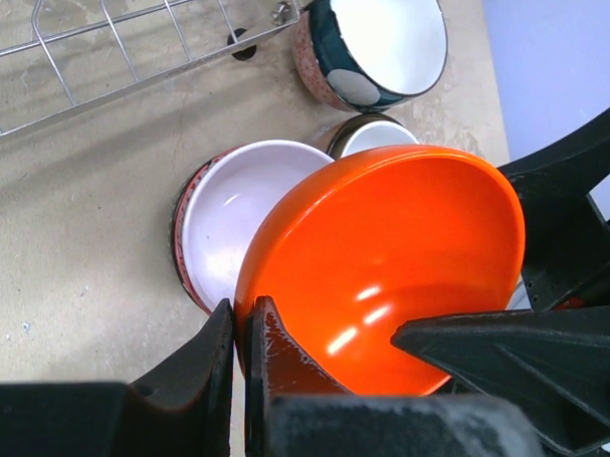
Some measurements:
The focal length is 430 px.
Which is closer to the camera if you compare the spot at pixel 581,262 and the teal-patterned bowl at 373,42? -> The spot at pixel 581,262
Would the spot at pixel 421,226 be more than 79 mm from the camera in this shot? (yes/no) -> Yes
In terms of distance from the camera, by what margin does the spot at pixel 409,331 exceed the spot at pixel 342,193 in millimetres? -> 24 mm
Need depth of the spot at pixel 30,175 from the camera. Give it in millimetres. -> 242 mm
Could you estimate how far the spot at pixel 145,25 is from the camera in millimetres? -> 289 mm
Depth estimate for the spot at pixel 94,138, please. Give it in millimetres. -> 266 mm
